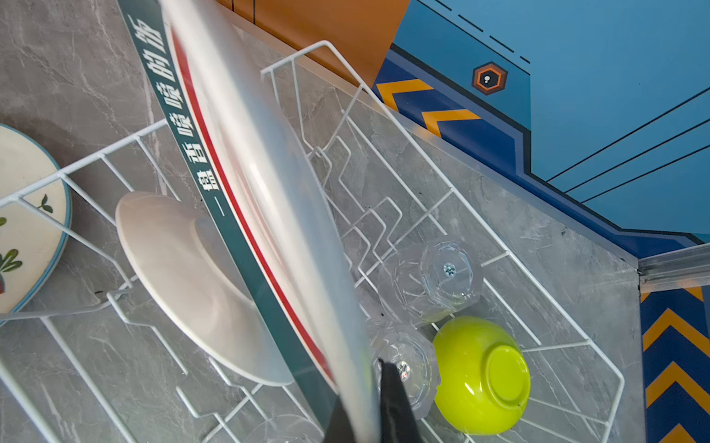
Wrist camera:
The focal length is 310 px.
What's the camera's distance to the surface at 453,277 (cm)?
28.8 centimetres
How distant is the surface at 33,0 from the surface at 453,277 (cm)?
56.3 centimetres
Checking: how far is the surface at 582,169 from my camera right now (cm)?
45.1 centimetres
